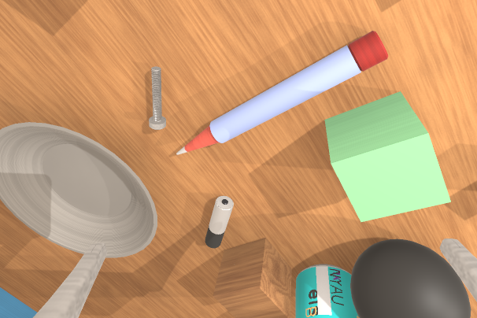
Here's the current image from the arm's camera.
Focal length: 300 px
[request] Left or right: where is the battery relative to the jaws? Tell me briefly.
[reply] Left!
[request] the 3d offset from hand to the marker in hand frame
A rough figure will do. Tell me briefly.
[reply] Travel 20 mm right, 20 mm up and 89 mm forward.
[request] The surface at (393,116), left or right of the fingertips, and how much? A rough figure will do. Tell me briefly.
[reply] Probably 70 mm right.
